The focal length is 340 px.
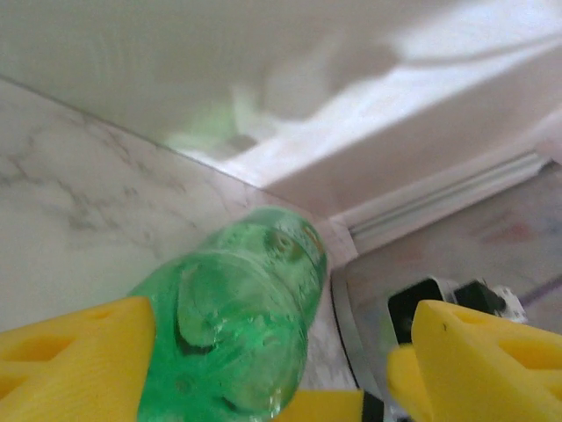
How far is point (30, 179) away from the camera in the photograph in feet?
0.374

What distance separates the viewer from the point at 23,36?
11.0 centimetres

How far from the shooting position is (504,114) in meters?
0.350

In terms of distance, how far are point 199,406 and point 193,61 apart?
0.129m

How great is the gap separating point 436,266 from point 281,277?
0.251 meters

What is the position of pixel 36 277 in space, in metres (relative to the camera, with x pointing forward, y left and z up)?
(0.103, 0.074, -0.020)

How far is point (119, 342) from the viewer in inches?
3.04

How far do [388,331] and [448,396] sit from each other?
0.273m

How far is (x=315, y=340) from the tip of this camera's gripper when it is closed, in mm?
211

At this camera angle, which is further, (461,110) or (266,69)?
(461,110)

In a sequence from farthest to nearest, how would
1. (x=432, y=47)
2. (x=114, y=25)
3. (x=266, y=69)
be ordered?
(x=432, y=47), (x=266, y=69), (x=114, y=25)

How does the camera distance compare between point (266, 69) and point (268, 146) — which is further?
point (268, 146)

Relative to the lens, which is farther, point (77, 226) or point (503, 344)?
point (77, 226)

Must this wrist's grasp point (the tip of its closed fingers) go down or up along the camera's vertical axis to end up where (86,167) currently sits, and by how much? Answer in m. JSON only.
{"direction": "up", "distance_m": 0.047}

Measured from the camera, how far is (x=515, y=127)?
0.413 metres

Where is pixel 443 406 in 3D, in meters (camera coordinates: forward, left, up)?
(0.080, -0.038, -0.046)

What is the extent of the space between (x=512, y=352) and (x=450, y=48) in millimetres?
183

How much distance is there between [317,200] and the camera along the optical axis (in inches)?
17.05

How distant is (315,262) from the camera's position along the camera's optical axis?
0.170 m

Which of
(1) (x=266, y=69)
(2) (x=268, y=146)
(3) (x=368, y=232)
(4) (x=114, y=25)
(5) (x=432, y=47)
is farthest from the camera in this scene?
(3) (x=368, y=232)

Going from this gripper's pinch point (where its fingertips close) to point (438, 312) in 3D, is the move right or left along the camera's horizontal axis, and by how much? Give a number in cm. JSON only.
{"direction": "right", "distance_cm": 3.8}

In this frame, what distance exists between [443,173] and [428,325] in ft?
1.679

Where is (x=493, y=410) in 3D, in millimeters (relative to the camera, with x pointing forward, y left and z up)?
(62, -39, -37)

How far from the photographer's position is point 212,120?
19.1 cm

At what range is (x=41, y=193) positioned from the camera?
0.379 feet

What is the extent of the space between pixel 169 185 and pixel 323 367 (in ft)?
0.638

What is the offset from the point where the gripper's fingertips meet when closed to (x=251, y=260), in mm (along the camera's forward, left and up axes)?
(39, 12, 10)
